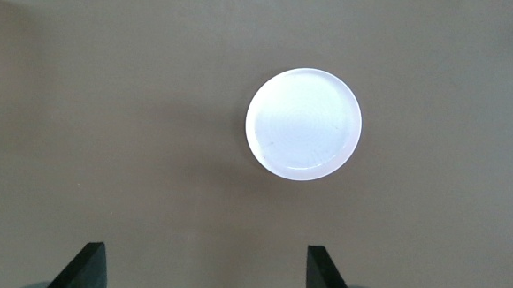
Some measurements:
Input: Work out how far left or right the white plate near [303, 118] is from the claw. Measure in inches. Digits only. Positive means right.
Output: 5.2
Input: What is the depth value of the white plate near [303, 118] (inches)? Digits only.
Output: 22.1
Input: How should the TCP move vertically in its camera image, up or down, to point straight at the white plate near [303, 118]?
Output: up
